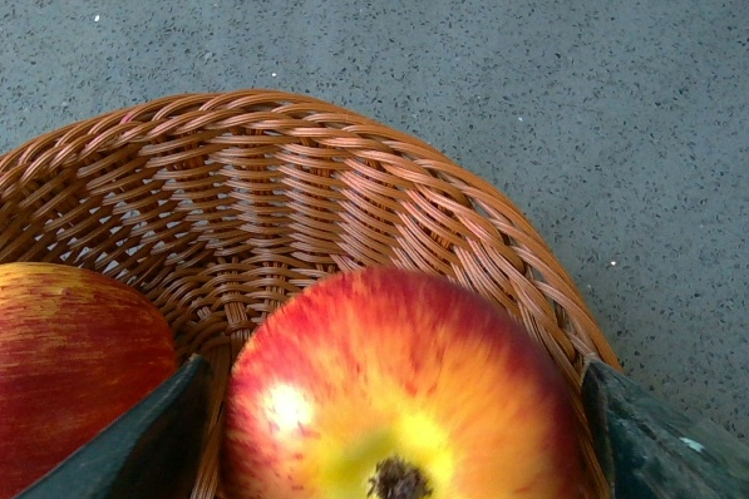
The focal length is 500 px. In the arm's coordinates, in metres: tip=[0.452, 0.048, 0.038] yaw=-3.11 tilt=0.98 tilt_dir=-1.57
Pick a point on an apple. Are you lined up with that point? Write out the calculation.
Apple: at (402, 421)
Spot straight below the gripper: (390, 375)
Error right in the picture ≈ -0.001 m
Error up in the picture ≈ -0.013 m
Picture right, in the arm's axes = (cos(yaw), sin(yaw)) = (cos(-3.11), sin(-3.11)) = (-1.000, -0.032)
Picture up, in the arm's axes = (-sin(yaw), cos(yaw)) = (0.032, -1.000)
Move = error right × picture right + error up × picture up = -0.001 × (-1.000, -0.032) + (-0.013) × (0.032, -1.000) = (0.001, 0.013) m
New position = tip + move = (0.452, 0.048) + (0.001, 0.013) = (0.453, 0.061) m
Length of the move = √(0.001² + 0.013²) = 0.013 m
Lined up (within 0.02 m)? 0.013 < 0.02, so yes
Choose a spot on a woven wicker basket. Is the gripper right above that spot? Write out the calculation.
Woven wicker basket: at (217, 202)
Spot straight below the gripper: (390, 375)
Error right in the picture ≈ -0.055 m
Error up in the picture ≈ 0.083 m
Picture right, in the arm's axes = (cos(yaw), sin(yaw)) = (cos(-3.11), sin(-3.11)) = (-1.000, -0.032)
Picture up, in the arm's axes = (-sin(yaw), cos(yaw)) = (0.032, -1.000)
Move = error right × picture right + error up × picture up = -0.055 × (-1.000, -0.032) + 0.083 × (0.032, -1.000) = (0.058, -0.081) m
New position = tip + move = (0.452, 0.048) + (0.058, -0.081) = (0.510, -0.033) m
Length of the move = √(0.058² + (-0.081)²) = 0.100 m
Lined up (within 0.02 m)? 0.100 ≥ 0.02, so no
